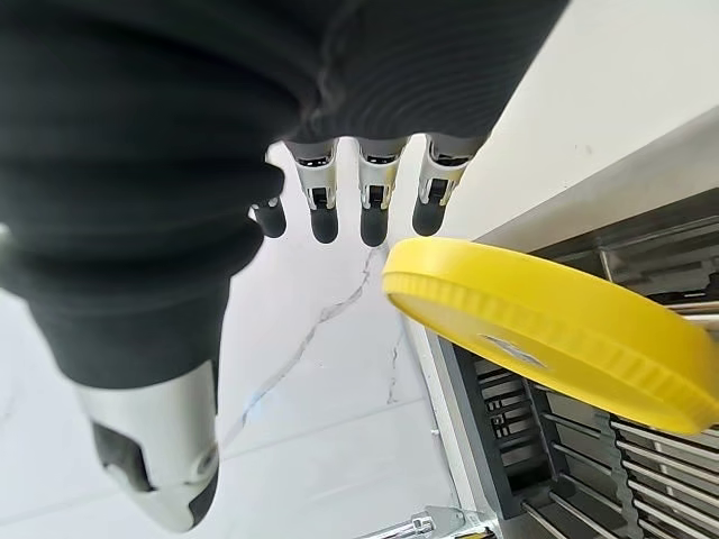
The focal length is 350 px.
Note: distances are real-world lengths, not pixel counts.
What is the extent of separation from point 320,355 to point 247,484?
21.5 cm

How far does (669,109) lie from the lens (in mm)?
143

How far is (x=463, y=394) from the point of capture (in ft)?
1.33

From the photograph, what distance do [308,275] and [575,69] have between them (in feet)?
1.28

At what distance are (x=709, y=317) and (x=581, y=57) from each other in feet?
0.46

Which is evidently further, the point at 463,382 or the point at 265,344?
the point at 265,344

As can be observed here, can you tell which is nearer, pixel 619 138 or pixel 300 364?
pixel 619 138

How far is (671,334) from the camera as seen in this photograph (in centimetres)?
13.6

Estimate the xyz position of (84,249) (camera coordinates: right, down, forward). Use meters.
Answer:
(-0.035, -0.005, 0.048)

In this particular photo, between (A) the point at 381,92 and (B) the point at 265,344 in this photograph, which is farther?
(B) the point at 265,344

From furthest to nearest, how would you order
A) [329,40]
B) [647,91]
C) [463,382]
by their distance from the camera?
[463,382] > [647,91] > [329,40]

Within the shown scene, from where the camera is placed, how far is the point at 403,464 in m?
0.53

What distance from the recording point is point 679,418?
0.16 meters

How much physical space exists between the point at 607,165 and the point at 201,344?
0.21 meters

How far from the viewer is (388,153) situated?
123mm

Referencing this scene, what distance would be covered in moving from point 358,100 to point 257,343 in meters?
0.48

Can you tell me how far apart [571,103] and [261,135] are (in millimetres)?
209

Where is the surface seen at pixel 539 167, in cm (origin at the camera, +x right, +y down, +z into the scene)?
(13.0, -7.9, 23.4)

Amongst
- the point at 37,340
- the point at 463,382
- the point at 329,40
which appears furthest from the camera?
the point at 37,340

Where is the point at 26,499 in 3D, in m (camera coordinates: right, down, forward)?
(-0.450, 0.301, 0.496)

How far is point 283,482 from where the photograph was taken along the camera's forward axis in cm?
52.0

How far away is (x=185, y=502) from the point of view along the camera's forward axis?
0.08m

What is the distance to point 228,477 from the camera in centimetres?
51.5
